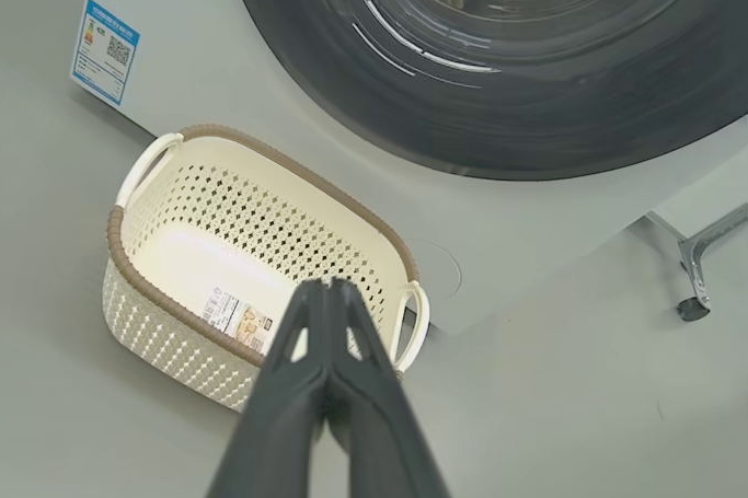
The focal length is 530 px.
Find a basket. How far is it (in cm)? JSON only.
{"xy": [231, 226], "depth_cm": 63.2}
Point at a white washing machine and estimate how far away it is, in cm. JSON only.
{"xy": [508, 20], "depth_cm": 49.3}
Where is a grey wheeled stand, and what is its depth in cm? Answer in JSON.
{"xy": [693, 308], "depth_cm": 115.8}
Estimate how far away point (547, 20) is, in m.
0.473
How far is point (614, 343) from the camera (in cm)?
96.5
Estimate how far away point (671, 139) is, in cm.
41.8
